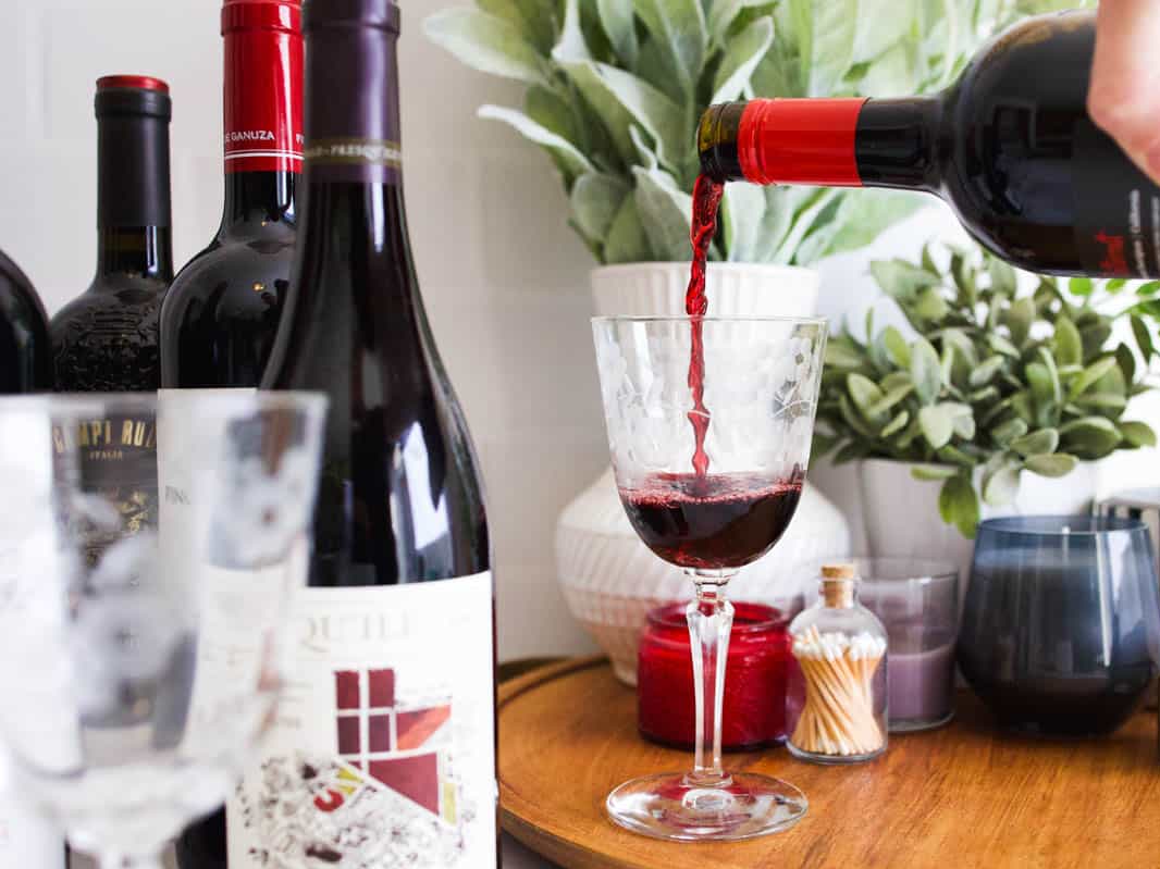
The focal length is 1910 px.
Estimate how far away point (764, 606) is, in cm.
82.9
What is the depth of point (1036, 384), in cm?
84.6
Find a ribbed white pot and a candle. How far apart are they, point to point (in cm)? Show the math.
Ribbed white pot: pixel (602, 521), depth ~ 85.3 cm
Candle: pixel (1062, 621), depth ~ 78.3 cm
Difference in the image plane ~ 19.4 cm
Depth difference = 85.3 - 78.3 = 7.0 cm
Total distance = sqrt(difference in the image plane**2 + depth difference**2) = sqrt(19.4**2 + 7.0**2) = 20.6 cm
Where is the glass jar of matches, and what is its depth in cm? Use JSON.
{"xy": [840, 674], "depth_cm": 76.3}
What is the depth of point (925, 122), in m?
0.670
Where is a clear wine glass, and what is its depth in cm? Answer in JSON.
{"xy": [711, 521], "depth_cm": 68.8}
